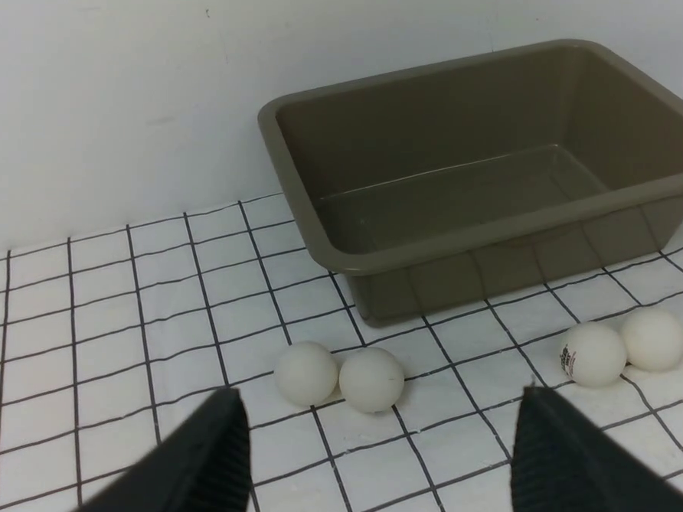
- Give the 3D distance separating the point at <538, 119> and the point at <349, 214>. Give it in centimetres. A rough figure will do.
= 20
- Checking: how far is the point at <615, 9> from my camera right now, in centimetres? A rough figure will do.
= 61
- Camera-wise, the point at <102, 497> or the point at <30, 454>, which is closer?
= point at <102, 497>
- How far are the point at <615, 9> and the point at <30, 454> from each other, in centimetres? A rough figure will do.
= 58
